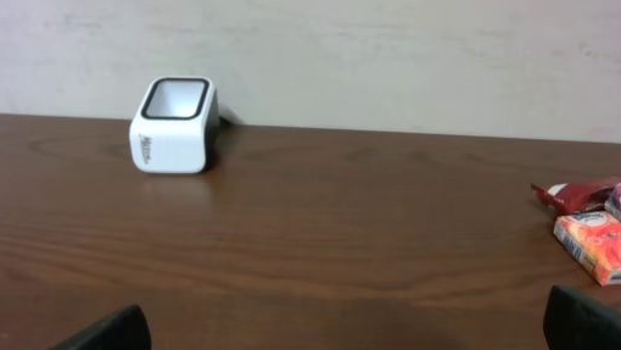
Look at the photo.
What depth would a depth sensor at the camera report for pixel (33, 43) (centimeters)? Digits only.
60.3
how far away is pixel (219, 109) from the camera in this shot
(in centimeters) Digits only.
62.1
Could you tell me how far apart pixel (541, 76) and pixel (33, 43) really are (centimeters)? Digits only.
73.5
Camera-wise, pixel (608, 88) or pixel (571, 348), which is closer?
pixel (571, 348)
